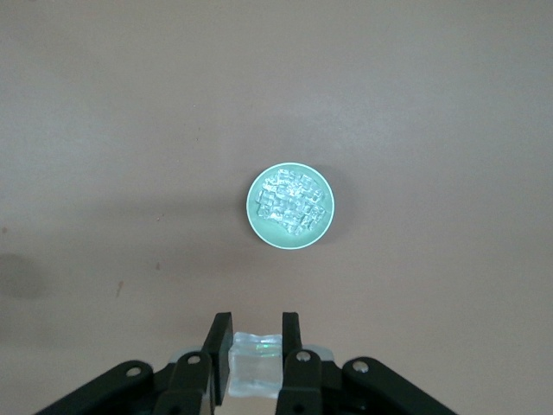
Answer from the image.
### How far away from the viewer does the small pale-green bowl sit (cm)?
54.4 cm.

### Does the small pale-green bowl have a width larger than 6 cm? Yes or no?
Yes.

